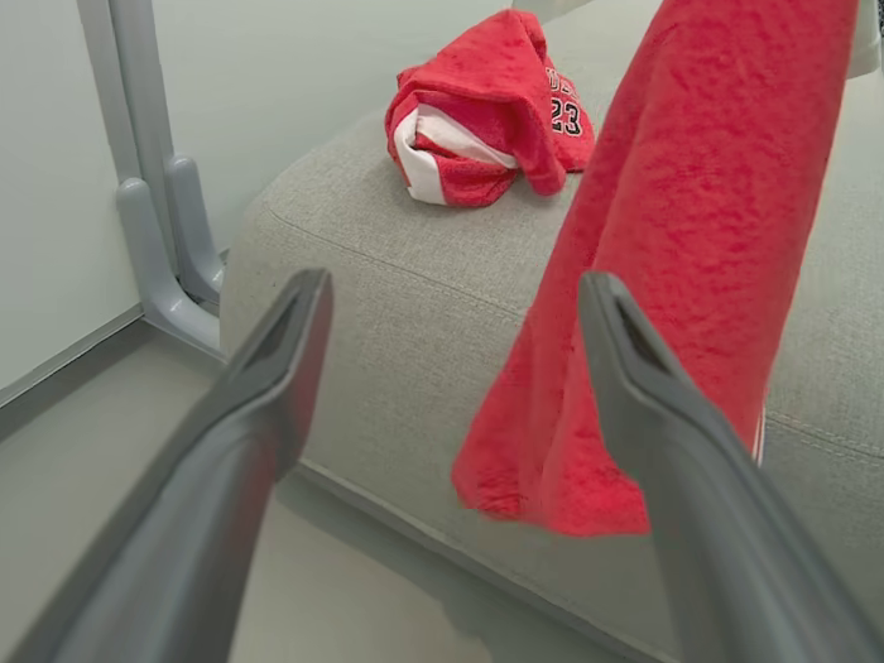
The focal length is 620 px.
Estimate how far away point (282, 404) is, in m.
0.085
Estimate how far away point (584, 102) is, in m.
0.650
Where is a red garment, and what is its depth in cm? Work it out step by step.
Location: (490, 120)
Opposite edges: (442, 49), (513, 179)
Apparent size = sqrt((513 - 442)^2 + (179 - 49)^2) = 148 px
Real size: about 11.8 cm
Distance = focal length * real size / apparent size = 620 * 11.8 / 148 = 49.4 cm
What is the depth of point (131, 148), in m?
0.694
